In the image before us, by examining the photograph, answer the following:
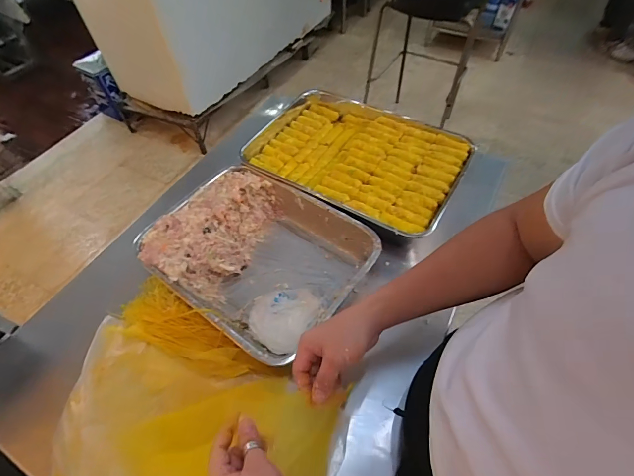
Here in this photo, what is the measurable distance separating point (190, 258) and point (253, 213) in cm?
18.6

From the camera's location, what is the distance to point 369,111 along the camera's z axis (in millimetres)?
922

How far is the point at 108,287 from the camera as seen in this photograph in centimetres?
80.8

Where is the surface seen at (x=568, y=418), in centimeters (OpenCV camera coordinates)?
(17.7, 12.7, 24.7)

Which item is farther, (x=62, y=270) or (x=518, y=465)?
(x=62, y=270)

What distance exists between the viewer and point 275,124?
97.6 centimetres

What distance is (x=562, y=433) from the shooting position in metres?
0.25

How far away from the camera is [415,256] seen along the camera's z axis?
28.79 inches

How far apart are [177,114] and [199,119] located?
0.22 meters

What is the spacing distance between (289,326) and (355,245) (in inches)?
8.28

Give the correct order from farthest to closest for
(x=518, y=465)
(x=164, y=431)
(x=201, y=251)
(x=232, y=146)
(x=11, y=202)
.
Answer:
(x=11, y=202) > (x=232, y=146) > (x=201, y=251) > (x=164, y=431) > (x=518, y=465)

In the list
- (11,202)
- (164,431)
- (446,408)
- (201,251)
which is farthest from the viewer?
(11,202)

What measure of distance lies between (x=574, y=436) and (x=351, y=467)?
37.1 cm

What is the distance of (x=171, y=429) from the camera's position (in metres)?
0.51

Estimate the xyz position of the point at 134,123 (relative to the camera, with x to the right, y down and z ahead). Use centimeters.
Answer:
(-129.4, -81.5, 250.0)

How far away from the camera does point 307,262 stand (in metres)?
0.73

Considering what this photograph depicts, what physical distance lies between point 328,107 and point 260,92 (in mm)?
1979

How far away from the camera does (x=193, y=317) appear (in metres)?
0.61

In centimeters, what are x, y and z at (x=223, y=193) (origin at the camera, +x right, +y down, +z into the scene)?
(-20.6, -9.8, 77.5)

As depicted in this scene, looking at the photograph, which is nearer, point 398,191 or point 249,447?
point 249,447

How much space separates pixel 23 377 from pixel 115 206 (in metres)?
1.73

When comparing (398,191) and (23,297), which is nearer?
(398,191)

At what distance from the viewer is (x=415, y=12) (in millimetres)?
1619
